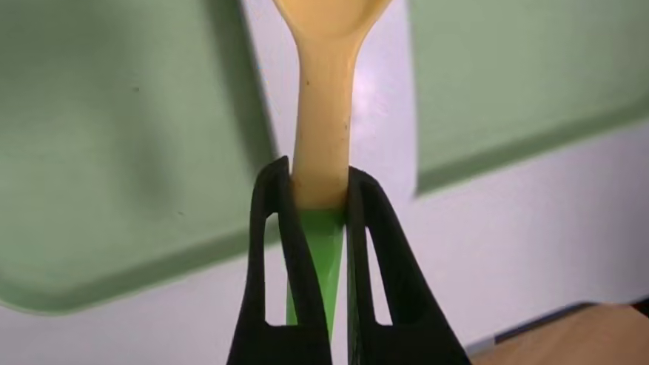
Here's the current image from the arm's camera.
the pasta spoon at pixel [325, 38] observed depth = 0.114 m.
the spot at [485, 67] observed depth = 0.242 m.
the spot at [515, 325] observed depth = 0.341 m.
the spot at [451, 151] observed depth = 0.256 m.
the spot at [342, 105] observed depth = 0.118 m.
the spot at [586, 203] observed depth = 0.312 m.
